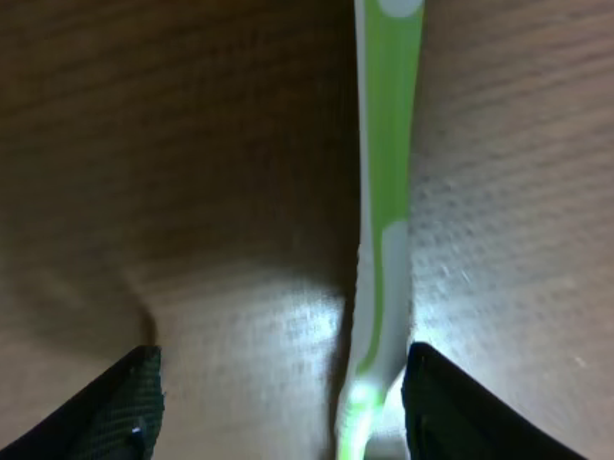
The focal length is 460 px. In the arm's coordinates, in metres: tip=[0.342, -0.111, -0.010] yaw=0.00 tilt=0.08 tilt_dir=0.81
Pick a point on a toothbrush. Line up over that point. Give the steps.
Toothbrush: pixel (384, 36)
Where the gripper would land: (266, 359)
Error right in the image ≈ 0.017 m
Error up in the image ≈ 0.064 m
Image right, in the arm's axes = (cos(yaw), sin(yaw)) = (cos(0.00), sin(0.00)) = (1.000, 0.000)
Image up, in the arm's axes = (-sin(yaw), cos(yaw)) = (0.000, 1.000)
Move = error right · image right + error up · image up = 0.017 · (1.000, 0.000) + 0.064 · (0.000, 1.000) = (0.017, 0.064) m
Target = tip + move = (0.342, -0.111) + (0.017, 0.064) = (0.359, -0.047) m
Length of the move = √(0.017² + 0.064²) = 0.066 m
Lined up already (within 0.02 m)? 0.066 ≥ 0.02, so no
